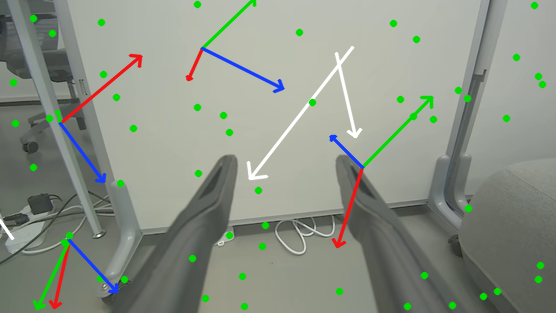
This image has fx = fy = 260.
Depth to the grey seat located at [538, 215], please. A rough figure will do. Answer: 17 in
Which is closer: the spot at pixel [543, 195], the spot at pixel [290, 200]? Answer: the spot at pixel [543, 195]
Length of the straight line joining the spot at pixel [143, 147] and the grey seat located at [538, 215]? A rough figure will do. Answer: 34 in
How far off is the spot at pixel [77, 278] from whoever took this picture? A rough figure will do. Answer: 29 in
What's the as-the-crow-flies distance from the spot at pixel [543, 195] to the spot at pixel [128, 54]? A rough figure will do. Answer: 35 in
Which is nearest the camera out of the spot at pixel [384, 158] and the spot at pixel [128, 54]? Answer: the spot at pixel [128, 54]
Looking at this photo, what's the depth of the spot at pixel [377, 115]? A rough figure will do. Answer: 28 in
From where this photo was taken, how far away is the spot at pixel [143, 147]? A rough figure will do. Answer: 27 in
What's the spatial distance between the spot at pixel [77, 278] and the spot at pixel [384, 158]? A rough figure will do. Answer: 37 in
